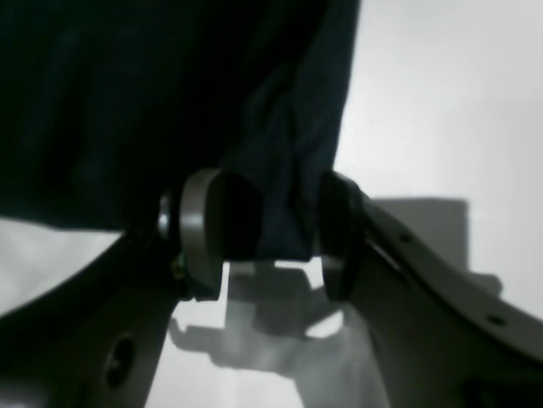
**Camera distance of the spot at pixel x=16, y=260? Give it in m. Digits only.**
0.17

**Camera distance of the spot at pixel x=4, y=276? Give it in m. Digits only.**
0.18

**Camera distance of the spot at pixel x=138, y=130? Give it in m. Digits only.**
0.15

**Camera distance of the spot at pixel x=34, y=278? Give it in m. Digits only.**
0.17

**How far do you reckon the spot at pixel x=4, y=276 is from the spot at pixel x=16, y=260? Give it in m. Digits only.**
0.02

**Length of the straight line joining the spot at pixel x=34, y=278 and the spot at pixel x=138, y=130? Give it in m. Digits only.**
0.11

